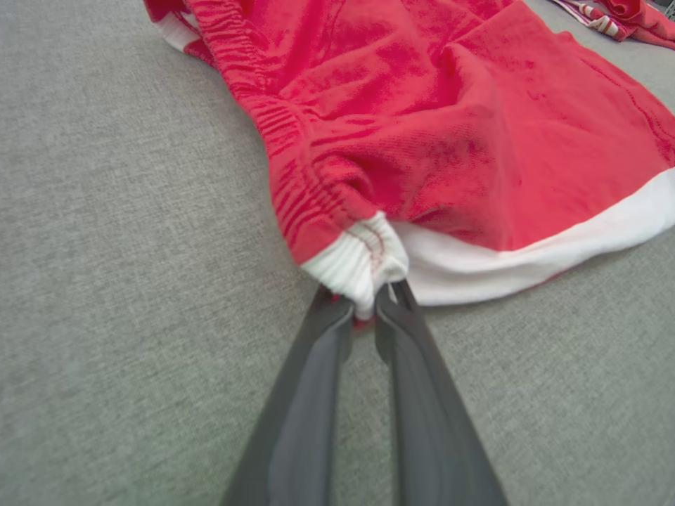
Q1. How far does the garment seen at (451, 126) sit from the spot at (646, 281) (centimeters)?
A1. About 12.6 cm, straight-line.

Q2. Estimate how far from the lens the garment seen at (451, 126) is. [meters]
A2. Roughly 0.103 m.

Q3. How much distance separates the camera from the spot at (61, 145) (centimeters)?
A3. About 12.5 cm.

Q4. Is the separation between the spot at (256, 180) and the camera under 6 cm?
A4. Nope

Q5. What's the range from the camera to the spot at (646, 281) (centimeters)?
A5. The depth is 14.7 cm.

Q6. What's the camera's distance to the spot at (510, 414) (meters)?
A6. I'd estimate 0.108 m.

